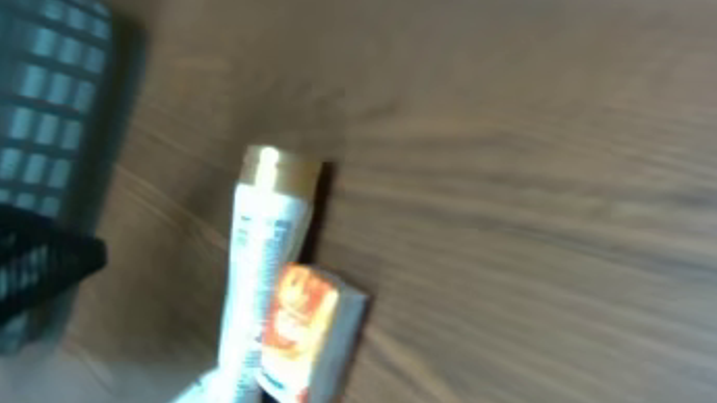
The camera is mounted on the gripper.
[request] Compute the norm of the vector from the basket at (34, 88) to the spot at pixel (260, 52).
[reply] 21.7 cm
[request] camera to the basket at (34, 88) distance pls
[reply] 55.2 cm
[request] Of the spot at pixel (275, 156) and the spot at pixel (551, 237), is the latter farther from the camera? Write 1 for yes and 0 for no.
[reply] 0
